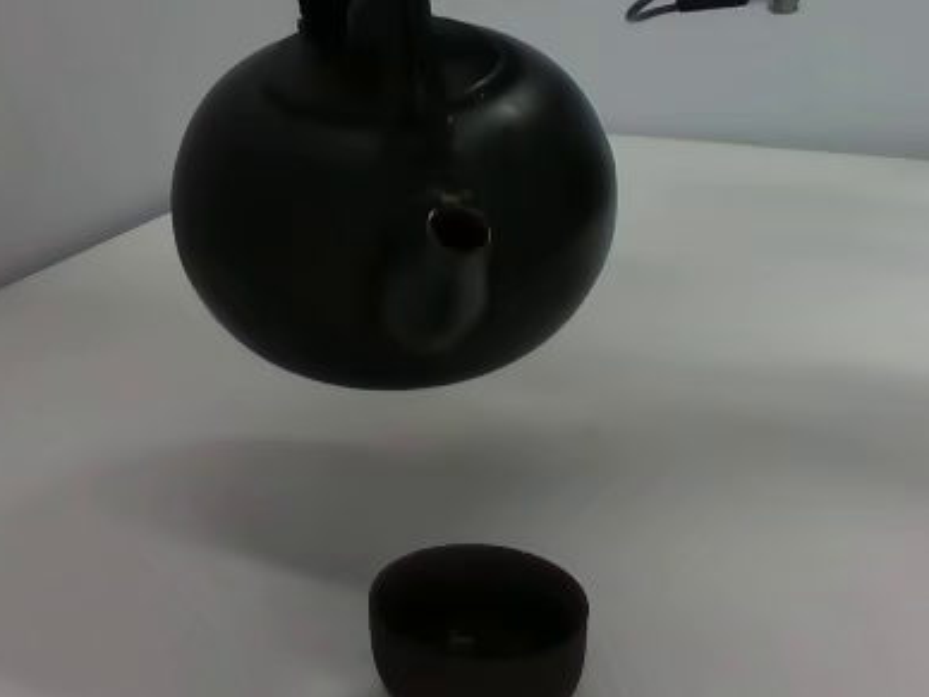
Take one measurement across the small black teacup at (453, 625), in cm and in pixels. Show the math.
True size: about 4.9 cm
Endpoints: (369, 625), (587, 625)
Size in the image = 587 - 369 = 218 px
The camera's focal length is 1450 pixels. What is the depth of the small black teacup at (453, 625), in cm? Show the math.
Distance = focal length * true size / size in the image = 1450 * 4.9 / 218 = 32.6 cm
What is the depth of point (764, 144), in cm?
84.9
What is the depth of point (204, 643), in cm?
37.4
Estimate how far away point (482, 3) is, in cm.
90.7
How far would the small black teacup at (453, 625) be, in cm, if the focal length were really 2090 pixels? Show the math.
Distance = focal length * true size / size in the image = 2090 * 4.9 / 218 = 47.0 cm
